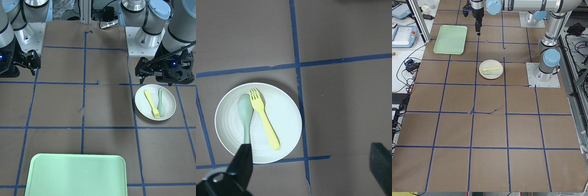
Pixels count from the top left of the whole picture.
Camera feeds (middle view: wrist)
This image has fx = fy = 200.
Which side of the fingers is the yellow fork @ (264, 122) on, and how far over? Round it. Left by 9 centimetres.
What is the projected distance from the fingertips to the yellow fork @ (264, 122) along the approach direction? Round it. 29 centimetres.
